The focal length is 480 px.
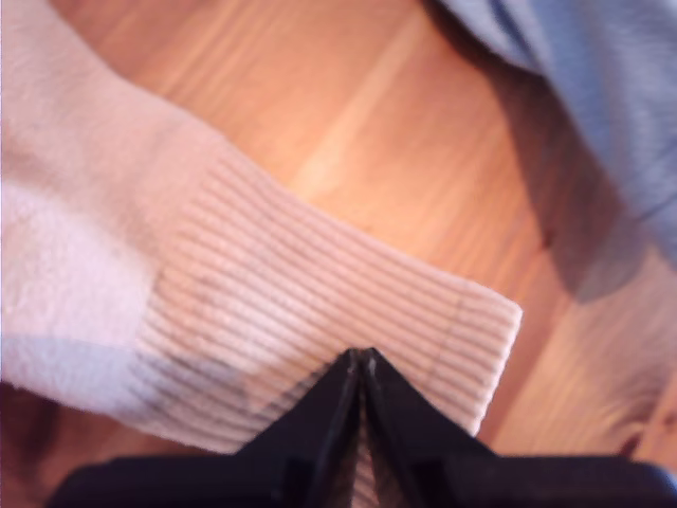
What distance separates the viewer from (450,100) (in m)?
0.15

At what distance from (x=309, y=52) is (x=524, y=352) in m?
0.11

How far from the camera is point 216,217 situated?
123 mm

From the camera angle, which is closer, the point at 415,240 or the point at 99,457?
the point at 99,457

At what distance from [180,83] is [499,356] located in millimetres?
116

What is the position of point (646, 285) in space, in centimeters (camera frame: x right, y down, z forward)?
(9.8, 0.8, 15.6)

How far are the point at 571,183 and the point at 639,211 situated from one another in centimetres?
3.6

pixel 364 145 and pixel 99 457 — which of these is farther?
pixel 364 145

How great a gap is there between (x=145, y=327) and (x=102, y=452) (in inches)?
1.32

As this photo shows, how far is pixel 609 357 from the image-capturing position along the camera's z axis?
15.1 cm

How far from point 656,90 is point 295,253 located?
0.314ft

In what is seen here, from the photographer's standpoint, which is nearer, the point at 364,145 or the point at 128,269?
the point at 128,269

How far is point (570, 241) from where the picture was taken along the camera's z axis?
5.96 inches

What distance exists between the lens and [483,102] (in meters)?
0.15

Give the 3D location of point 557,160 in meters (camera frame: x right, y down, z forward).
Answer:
(0.067, -0.032, 0.153)

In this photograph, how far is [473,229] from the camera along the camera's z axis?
5.70 inches

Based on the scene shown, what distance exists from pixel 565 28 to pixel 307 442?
0.390 feet

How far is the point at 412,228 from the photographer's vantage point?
14.0 cm

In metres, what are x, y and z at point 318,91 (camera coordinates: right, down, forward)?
(-0.008, -0.048, 0.138)

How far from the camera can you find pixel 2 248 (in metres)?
0.10

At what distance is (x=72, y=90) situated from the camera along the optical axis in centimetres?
11.9
